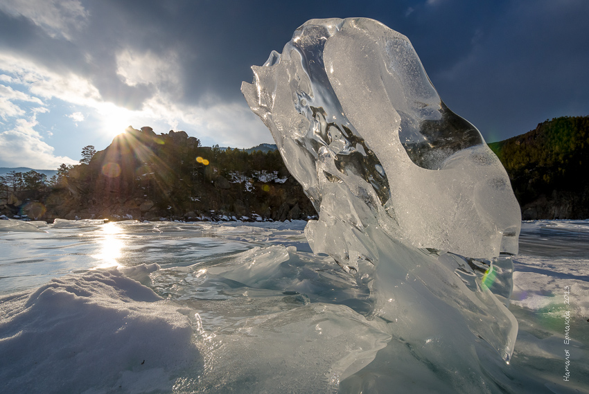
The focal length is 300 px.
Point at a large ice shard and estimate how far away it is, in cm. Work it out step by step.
Position in the image: (394, 184)
Edge pixels: (300, 29), (505, 359)
Size in pixels = sqrt((505 - 300)^2 + (359 - 29)^2) = 388 px
Physical size: about 70.0 cm
Depth = focal length * physical size / size in pixels = 300 * 70.0 / 388 = 54.1 cm
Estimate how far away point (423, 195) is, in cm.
51.7
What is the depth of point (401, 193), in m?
0.542
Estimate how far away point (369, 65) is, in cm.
53.7
